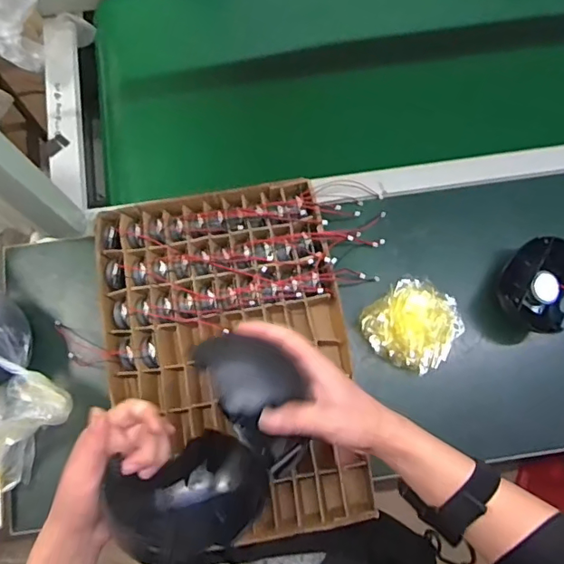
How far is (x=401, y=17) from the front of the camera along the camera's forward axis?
3.110 ft

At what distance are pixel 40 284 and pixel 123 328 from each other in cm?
16.7

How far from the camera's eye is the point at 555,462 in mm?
1315

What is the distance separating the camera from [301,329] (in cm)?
74.0

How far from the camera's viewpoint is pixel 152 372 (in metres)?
0.69

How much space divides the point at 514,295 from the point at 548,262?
7.4 centimetres

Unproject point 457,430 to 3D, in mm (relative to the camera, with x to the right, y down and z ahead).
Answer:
(239, 202, 710)

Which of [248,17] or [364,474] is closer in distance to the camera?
[364,474]

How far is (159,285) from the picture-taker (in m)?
0.71

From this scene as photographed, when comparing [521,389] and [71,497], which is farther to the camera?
[521,389]

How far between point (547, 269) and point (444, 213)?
0.17m

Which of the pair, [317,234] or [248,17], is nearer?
[317,234]

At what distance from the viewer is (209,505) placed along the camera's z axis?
41.7 cm

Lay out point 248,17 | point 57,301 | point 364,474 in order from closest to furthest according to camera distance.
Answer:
point 364,474, point 57,301, point 248,17

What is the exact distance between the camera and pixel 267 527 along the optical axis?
65.8cm

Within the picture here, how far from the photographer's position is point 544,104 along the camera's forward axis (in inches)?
33.19

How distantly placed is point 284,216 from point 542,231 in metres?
0.40

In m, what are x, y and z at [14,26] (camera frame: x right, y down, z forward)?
(-0.422, -0.402, 0.822)

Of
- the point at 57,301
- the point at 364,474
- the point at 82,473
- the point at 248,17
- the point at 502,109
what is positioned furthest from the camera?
the point at 248,17

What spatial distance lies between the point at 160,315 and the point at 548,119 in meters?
0.69

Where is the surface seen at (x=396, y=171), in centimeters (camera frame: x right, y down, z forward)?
(17.6, -17.0, 80.6)

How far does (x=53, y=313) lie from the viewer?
756 millimetres

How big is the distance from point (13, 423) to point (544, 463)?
49.67 inches
